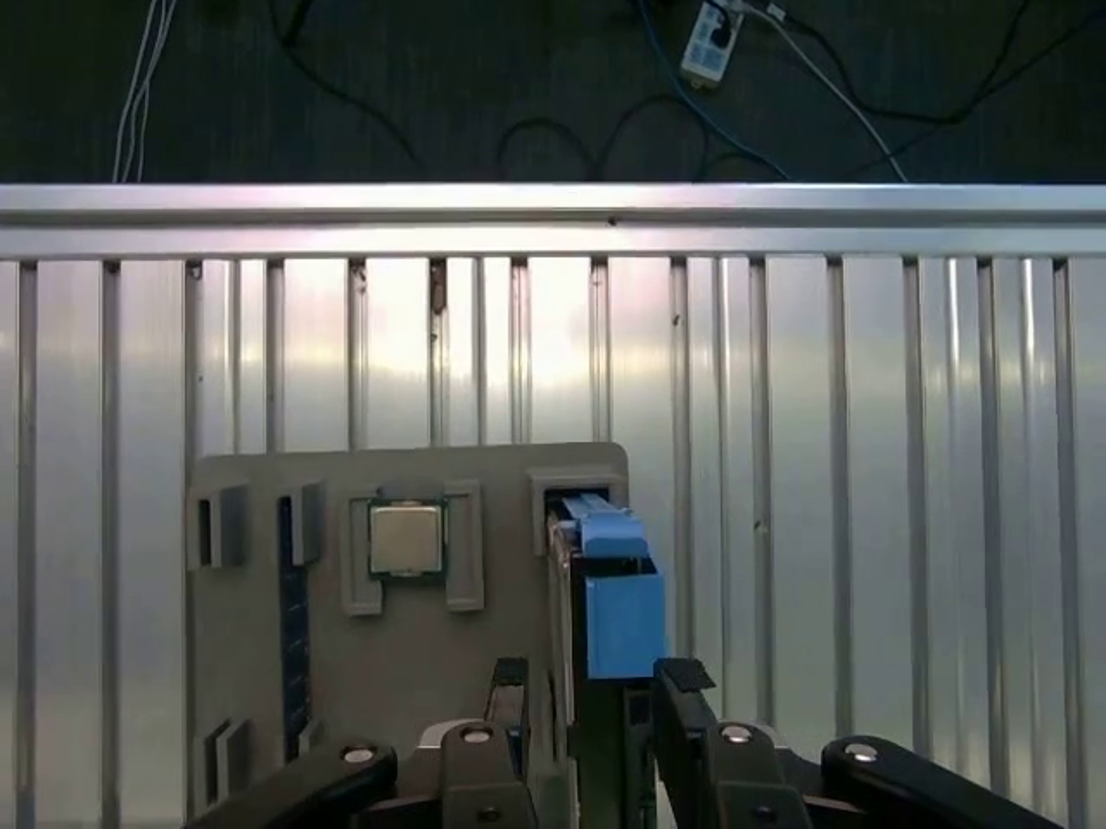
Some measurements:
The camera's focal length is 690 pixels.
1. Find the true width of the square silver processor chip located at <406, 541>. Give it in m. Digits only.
0.033
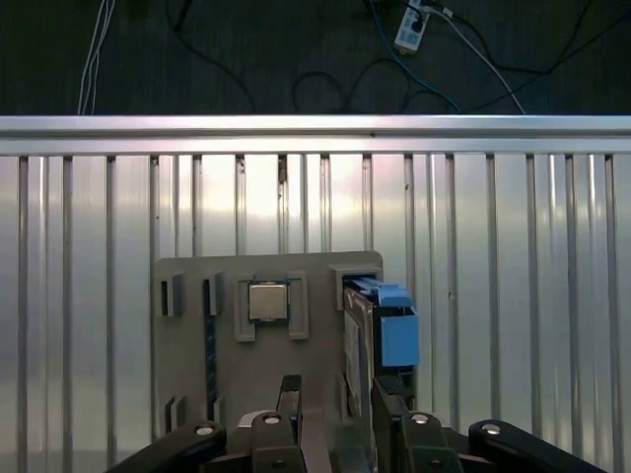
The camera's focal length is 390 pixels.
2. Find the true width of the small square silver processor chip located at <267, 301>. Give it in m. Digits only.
0.034
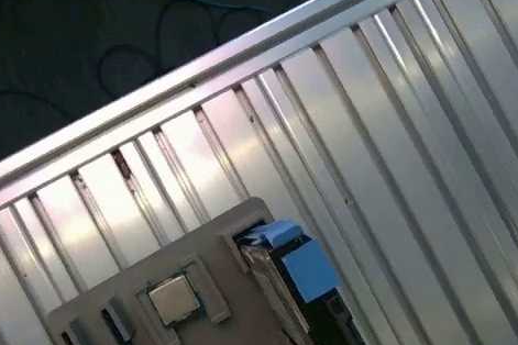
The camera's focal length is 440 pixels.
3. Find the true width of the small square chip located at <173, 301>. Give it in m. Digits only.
0.033
